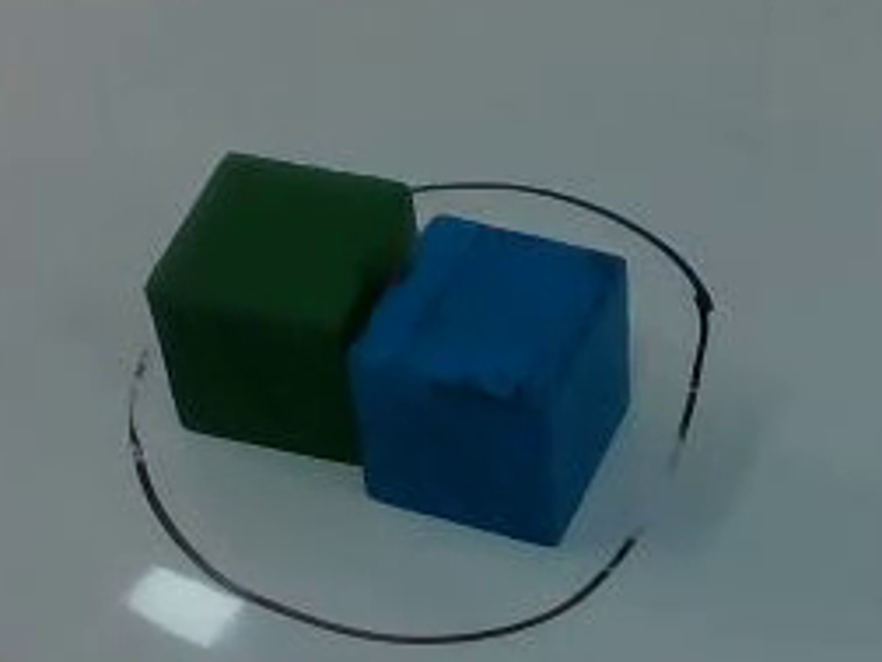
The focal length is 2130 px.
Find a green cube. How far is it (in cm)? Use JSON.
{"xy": [285, 250], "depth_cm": 48.7}
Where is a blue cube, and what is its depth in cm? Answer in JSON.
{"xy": [495, 352], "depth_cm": 46.1}
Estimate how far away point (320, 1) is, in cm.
63.7
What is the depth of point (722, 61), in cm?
60.7
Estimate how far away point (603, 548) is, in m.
0.490
